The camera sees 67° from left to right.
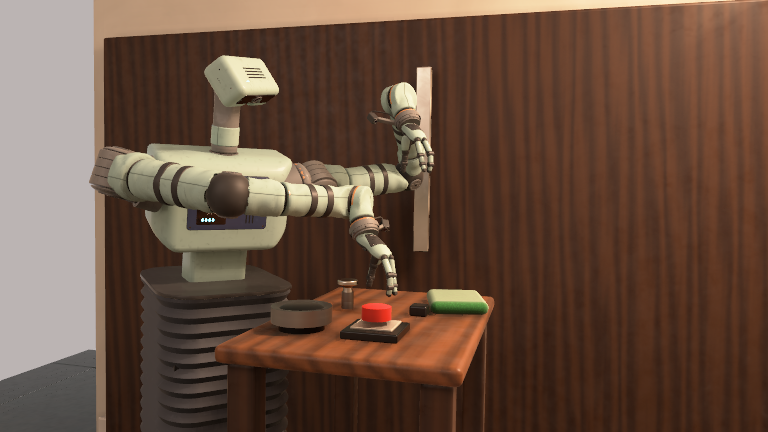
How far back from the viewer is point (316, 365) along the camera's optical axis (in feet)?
2.93

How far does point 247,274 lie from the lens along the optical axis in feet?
5.15

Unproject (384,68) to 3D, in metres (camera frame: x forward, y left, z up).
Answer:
(1.973, -0.002, 0.497)

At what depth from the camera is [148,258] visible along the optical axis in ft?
7.36

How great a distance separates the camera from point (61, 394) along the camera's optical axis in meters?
2.93

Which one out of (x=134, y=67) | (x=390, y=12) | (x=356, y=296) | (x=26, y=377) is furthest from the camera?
(x=26, y=377)

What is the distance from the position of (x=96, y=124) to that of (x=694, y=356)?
2319 mm

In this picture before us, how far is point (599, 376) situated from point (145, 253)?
1.68m

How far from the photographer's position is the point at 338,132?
2.02m

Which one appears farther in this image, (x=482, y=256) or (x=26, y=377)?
(x=26, y=377)

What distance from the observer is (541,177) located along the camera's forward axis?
1.85 meters

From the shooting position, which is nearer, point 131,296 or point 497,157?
point 497,157

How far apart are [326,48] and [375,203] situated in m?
0.56

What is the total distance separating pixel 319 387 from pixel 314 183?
921mm

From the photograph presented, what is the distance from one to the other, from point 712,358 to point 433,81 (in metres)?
1.21

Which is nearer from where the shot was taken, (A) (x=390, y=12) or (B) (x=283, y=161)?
(B) (x=283, y=161)

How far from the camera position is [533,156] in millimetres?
1859

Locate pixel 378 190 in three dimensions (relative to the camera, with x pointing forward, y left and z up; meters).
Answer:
(1.616, 0.015, 0.070)

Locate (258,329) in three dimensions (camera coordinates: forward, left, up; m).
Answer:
(1.047, 0.224, -0.203)

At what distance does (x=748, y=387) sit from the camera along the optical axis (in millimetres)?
1727

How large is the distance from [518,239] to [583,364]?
1.445ft

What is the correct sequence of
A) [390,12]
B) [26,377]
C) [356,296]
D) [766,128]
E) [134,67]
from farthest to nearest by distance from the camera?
[26,377]
[134,67]
[390,12]
[766,128]
[356,296]

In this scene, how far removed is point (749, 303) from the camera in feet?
5.63
